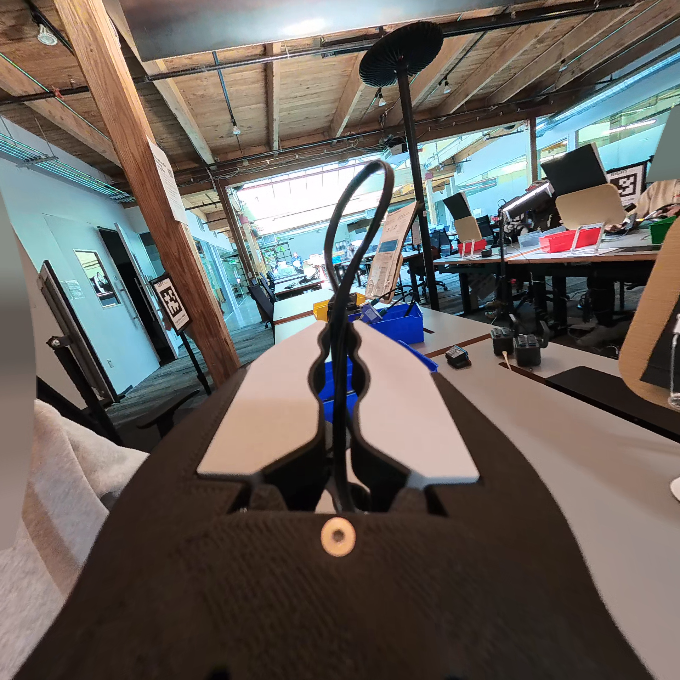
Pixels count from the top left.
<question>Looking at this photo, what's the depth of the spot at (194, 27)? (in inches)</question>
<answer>approximately 63.6 in</answer>
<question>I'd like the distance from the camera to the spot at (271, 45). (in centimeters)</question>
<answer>approximately 289.5 cm</answer>
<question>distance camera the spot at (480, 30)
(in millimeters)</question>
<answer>approximately 3177 mm</answer>
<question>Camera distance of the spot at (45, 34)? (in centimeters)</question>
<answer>approximately 224.4 cm</answer>
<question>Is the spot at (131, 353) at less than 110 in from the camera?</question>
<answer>no</answer>
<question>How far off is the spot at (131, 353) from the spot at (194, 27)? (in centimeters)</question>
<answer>approximately 410.3 cm</answer>
